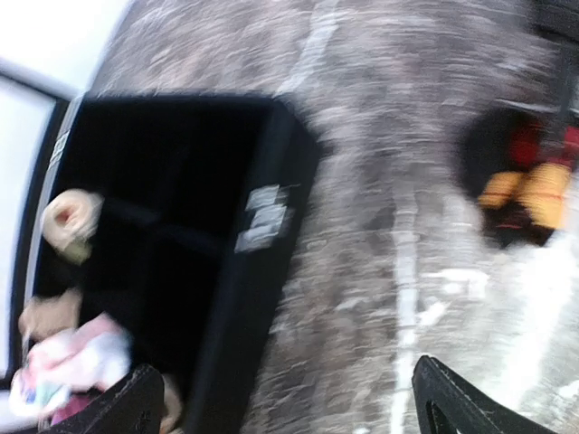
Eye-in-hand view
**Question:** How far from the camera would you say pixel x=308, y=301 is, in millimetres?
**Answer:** Approximately 206 mm

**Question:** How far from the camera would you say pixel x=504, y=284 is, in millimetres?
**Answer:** Approximately 156 mm

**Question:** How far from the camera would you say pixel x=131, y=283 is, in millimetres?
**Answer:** Approximately 224 mm

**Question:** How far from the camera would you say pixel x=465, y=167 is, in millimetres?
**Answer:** Approximately 176 mm

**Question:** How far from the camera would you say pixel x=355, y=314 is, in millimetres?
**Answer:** Approximately 192 mm

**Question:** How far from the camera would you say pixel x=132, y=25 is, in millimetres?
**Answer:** Approximately 369 mm

